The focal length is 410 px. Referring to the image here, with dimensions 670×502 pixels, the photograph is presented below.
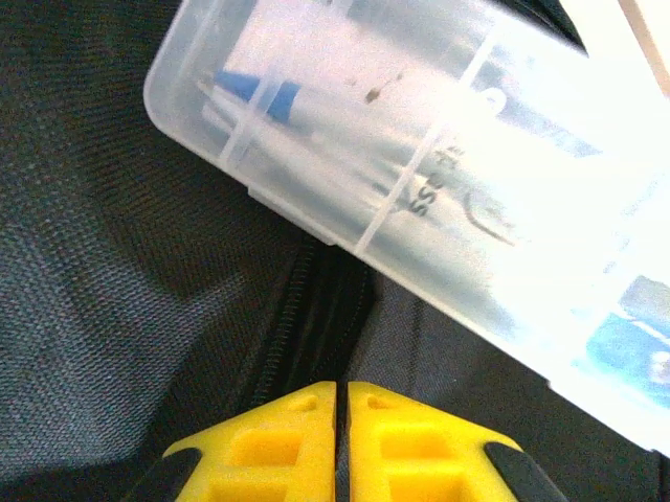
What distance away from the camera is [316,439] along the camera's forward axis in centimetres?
6.6

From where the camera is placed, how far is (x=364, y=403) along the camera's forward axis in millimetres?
80

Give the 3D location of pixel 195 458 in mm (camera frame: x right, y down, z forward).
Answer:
(-21, 31, 61)

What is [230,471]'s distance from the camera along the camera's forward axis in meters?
0.059

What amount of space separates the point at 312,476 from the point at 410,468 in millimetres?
14

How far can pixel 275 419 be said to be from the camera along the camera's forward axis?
0.240 ft

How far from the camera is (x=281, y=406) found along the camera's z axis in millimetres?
78

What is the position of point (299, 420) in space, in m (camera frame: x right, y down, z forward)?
(-0.006, 0.030, 0.073)

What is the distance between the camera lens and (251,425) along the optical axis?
0.234 feet

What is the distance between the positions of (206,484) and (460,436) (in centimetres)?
3.9

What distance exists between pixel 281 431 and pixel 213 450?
12 millimetres

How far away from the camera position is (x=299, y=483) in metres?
0.056

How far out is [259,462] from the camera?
0.072 m

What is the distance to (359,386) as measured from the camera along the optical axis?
0.087 metres

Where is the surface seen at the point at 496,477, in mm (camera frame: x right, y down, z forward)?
(22, 31, 56)
